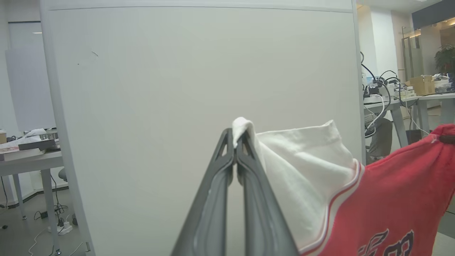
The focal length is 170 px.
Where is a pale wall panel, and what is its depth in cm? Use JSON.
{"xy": [177, 88], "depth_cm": 52.8}
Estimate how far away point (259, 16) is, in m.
0.551
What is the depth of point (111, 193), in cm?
55.8
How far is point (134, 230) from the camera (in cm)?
58.4
